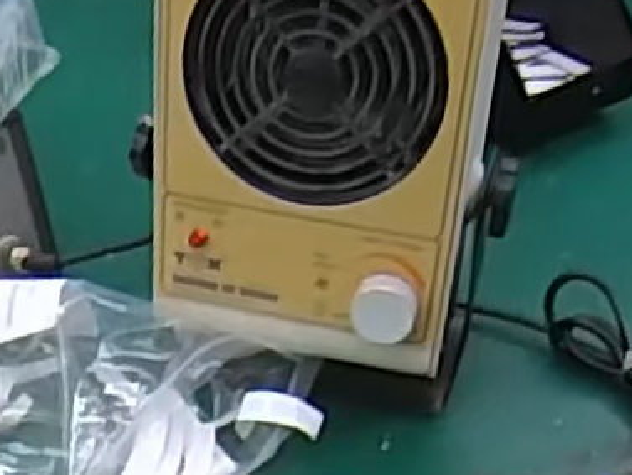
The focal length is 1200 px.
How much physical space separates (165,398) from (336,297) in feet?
0.32

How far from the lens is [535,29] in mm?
842

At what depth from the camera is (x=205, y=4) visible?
517 millimetres

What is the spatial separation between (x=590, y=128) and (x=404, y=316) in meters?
0.30

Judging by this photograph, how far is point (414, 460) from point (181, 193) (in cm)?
16.9

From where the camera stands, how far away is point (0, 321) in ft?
1.89

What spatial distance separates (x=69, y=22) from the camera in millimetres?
1038

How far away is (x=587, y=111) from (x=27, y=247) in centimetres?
35.9

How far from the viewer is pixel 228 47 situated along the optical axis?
20.60 inches

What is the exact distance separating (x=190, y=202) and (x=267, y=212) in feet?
0.12

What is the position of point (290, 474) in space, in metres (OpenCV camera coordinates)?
(-0.012, 0.112, 0.563)

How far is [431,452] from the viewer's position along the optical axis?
0.58 metres

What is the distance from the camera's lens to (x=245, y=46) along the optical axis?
0.52 metres

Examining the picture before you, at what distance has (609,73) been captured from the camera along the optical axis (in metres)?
0.79

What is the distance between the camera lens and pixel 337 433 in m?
0.59

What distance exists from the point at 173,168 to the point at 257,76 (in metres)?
0.06

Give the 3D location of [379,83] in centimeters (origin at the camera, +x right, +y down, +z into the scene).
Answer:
(2.6, -6.3, 51.4)

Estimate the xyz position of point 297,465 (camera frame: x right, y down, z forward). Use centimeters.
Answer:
(-0.9, 10.8, 56.7)
